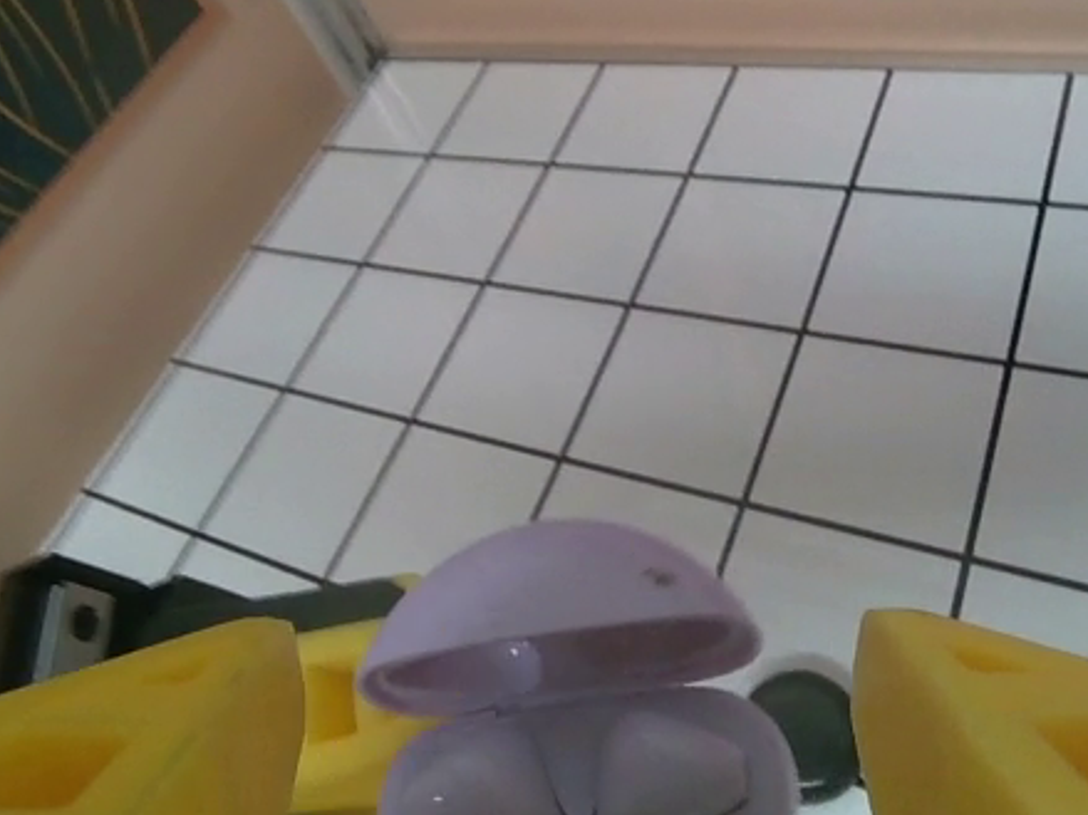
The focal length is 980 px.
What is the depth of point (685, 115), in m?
0.638
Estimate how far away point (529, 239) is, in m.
0.618
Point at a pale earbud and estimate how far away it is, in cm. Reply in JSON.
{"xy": [672, 779], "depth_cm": 10.7}
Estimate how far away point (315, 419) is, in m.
0.586
